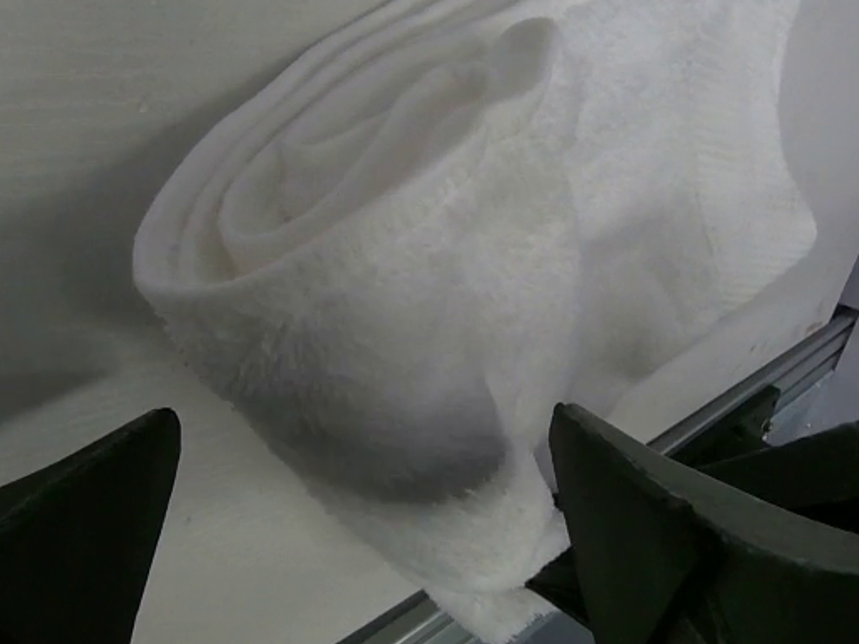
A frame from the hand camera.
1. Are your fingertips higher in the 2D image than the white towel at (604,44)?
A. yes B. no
B.
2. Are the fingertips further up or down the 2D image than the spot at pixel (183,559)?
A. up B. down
A.
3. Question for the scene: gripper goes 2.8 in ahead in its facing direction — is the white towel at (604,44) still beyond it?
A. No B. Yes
B.
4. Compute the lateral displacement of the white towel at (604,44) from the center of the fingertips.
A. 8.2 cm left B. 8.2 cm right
B.
